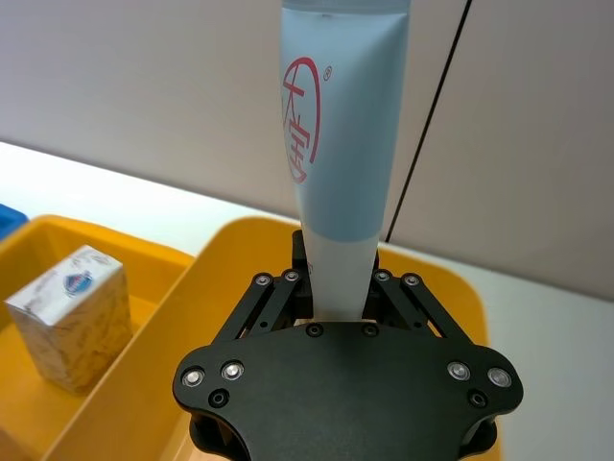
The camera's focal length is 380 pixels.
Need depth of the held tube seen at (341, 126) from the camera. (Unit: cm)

10.0 cm.

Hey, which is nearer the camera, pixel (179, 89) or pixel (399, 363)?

Pixel (399, 363).

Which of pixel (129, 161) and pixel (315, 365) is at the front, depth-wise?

Pixel (315, 365).

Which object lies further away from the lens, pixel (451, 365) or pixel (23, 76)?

Pixel (23, 76).

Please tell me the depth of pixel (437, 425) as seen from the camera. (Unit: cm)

9.8 cm.

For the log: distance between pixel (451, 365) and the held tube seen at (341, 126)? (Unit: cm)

7.9 cm.

